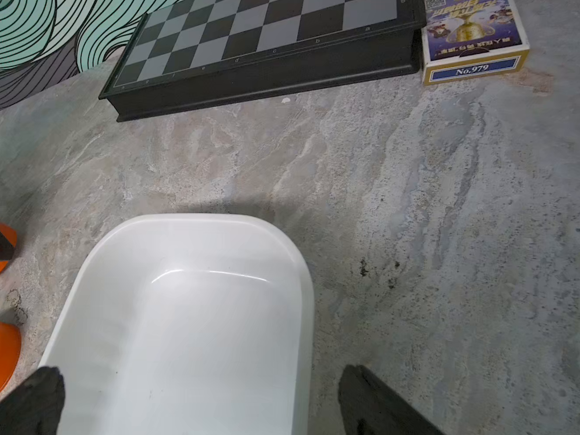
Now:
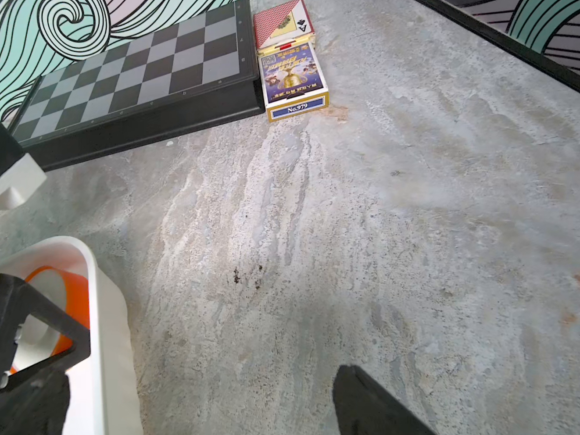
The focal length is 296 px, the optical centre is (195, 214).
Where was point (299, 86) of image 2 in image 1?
[481, 40]
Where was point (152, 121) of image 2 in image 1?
[271, 72]
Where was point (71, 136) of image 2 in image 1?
[178, 82]
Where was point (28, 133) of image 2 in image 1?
[134, 76]
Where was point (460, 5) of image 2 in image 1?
out of view
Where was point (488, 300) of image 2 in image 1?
out of view
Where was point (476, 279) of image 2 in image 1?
out of view
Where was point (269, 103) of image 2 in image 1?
[432, 60]
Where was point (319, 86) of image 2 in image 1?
[515, 41]
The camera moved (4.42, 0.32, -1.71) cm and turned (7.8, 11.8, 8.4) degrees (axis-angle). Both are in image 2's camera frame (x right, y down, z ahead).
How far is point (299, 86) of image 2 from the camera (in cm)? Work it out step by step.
In image 1: (481, 40)
Lens distortion: small, but non-square pixels can throw off triangulation
Depth ≈ 29.8 cm
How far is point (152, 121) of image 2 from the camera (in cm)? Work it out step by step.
In image 1: (271, 72)
Lens distortion: small, but non-square pixels can throw off triangulation
Depth ≈ 34.2 cm
